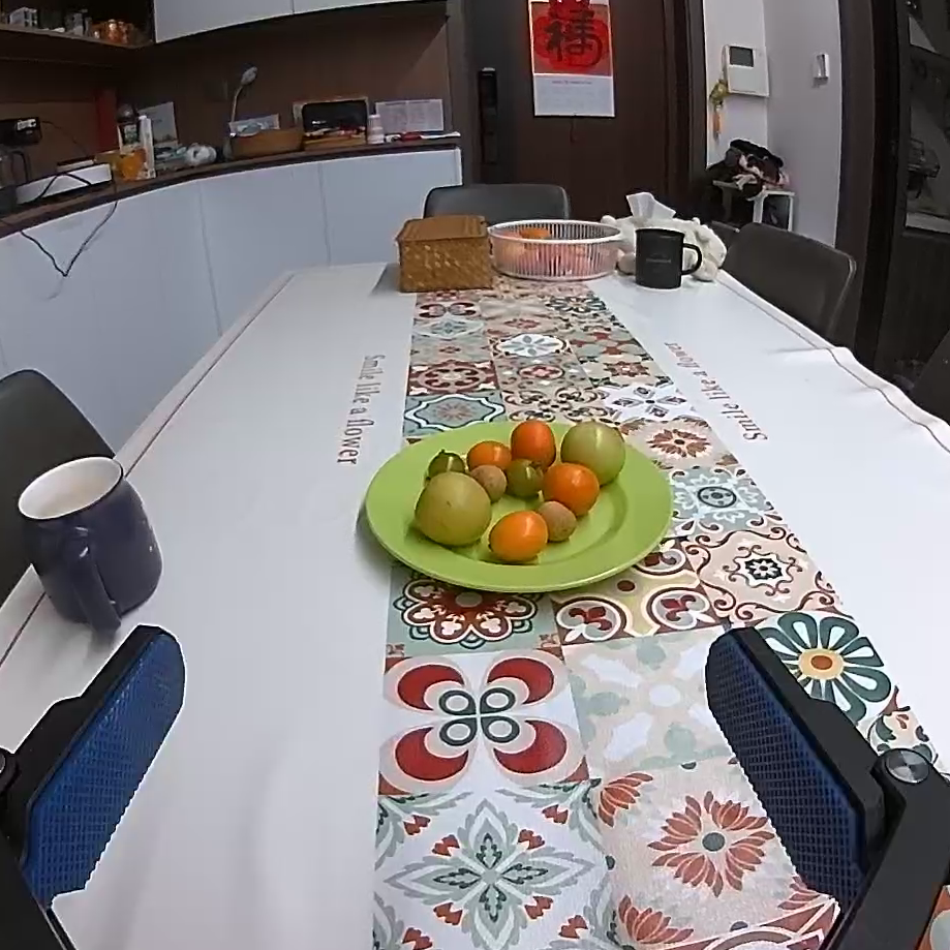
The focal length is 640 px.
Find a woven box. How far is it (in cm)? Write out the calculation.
Pixel: (442, 250)
Endpoints: (399, 255), (490, 250)
Apparent span = sqrt((490 - 399)^2 + (255 - 250)^2) = 91 px
Physical span ≈ 15.3 cm
Depth = focal length * physical span / apparent span = 640 * 15.3 / 91 = 107.6 cm
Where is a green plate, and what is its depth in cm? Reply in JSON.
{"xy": [626, 521], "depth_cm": 42.7}
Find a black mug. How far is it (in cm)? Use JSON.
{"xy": [87, 530], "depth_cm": 34.2}
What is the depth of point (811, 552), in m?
0.394
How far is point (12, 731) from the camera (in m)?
0.285
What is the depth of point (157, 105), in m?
2.024
